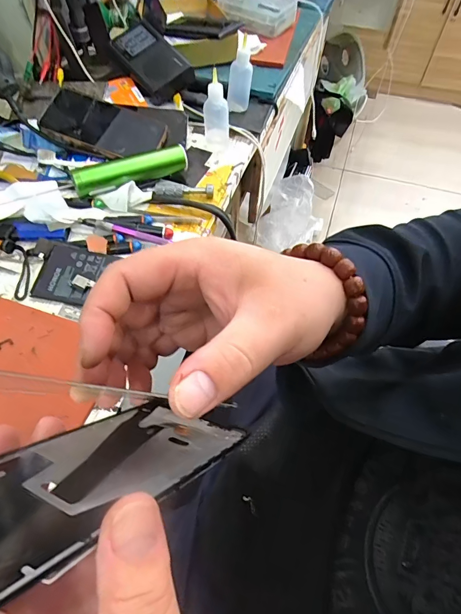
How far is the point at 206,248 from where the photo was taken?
0.19m

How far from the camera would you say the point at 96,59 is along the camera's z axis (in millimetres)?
689

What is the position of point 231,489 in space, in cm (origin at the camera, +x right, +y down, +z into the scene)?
(0.1, 18.6, 38.6)

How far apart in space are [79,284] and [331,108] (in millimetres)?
1785

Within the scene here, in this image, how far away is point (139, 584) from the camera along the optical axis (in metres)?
0.12

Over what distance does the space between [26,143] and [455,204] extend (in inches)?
79.75

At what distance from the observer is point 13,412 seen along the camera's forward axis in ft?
1.06

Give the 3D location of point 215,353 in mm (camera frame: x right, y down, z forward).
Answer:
(-6, 19, 155)

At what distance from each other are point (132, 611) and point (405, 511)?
19.5 centimetres

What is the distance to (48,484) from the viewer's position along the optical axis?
151 mm

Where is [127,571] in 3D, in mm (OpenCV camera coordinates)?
(-32, 82, 118)

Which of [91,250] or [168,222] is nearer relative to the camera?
[91,250]

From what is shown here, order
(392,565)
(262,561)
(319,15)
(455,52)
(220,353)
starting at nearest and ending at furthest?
(220,353) < (392,565) < (262,561) < (319,15) < (455,52)

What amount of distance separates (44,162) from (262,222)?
111.9 centimetres

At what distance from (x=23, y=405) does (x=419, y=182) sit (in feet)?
6.76

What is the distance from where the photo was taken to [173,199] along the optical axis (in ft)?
1.62

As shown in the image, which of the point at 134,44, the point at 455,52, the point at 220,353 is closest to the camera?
the point at 220,353

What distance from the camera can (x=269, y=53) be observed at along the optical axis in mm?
744

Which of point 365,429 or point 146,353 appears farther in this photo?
point 365,429

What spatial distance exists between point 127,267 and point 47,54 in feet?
2.07

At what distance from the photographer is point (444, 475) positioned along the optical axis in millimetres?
230

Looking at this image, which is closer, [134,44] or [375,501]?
[375,501]

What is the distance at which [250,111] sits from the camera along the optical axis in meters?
0.65
